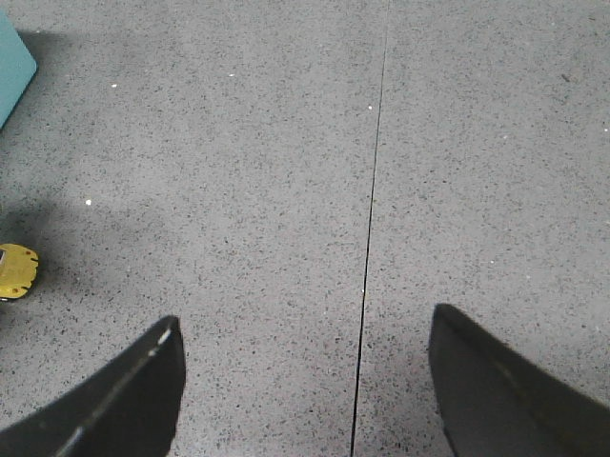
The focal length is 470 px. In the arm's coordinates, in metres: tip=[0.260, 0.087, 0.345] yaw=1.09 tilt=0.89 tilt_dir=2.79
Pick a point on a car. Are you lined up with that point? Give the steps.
Car: at (17, 259)
Spot straight below the gripper: (367, 436)
Error right in the image ≈ -0.268 m
Error up in the image ≈ 0.132 m
Image right, in the arm's axes = (cos(yaw), sin(yaw)) = (cos(1.09), sin(1.09)) = (0.462, 0.887)
Image up, in the arm's axes = (-sin(yaw), cos(yaw)) = (-0.887, 0.462)
Move = error right × image right + error up × image up = -0.268 × (0.462, 0.887) + 0.132 × (-0.887, 0.462) = (-0.241, -0.177) m
Target = tip + move = (0.260, 0.087) + (-0.241, -0.177) = (0.019, -0.090) m
Length of the move = √((-0.241)² + (-0.177)²) = 0.299 m
Lined up (within 0.02 m)? 0.299 ≥ 0.02, so no
